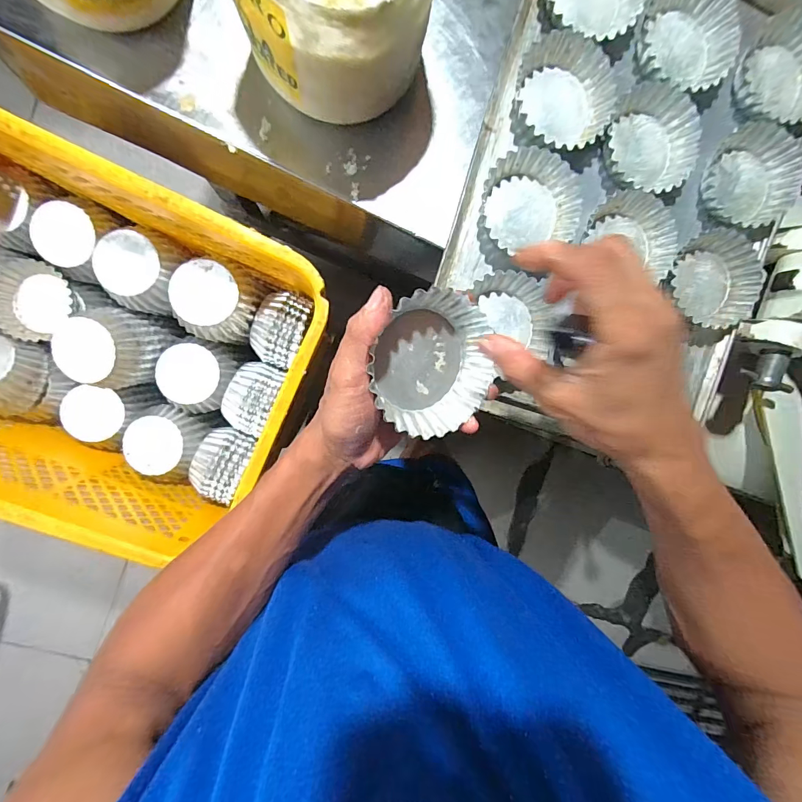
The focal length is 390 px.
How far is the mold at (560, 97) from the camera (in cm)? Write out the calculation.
Opposite edges: (567, 29), (568, 151)
True size ≈ 11.6 cm
Size in the image = √((568 − 567)² + (151 − 29)²) = 122 px
Depth = focal length × true size ÷ size in the image = 390 × 11.6 ÷ 122 = 37.1 cm
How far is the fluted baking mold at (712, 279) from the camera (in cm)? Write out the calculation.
Opposite edges: (719, 227), (718, 331)
True size ≈ 11.0 cm
Size in the image = √((719 − 718)² + (331 − 227)²) = 104 px
Depth = focal length × true size ÷ size in the image = 390 × 11.0 ÷ 104 = 41.2 cm
